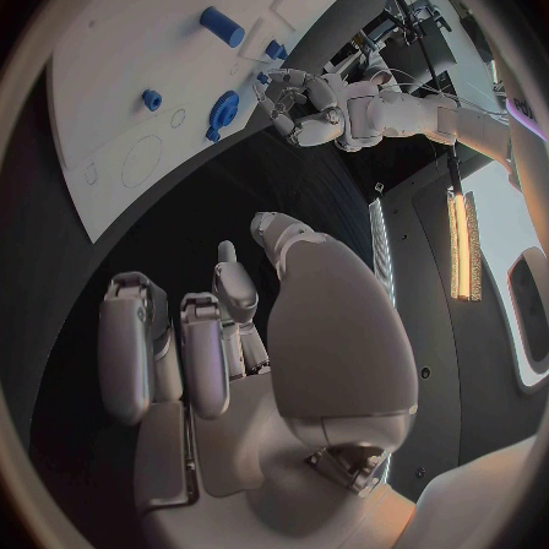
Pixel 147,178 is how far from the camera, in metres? 0.178
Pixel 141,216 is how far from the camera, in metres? 0.235
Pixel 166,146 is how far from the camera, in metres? 0.168
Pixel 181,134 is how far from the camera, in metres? 0.180
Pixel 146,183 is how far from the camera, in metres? 0.182
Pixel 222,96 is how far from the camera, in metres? 0.190
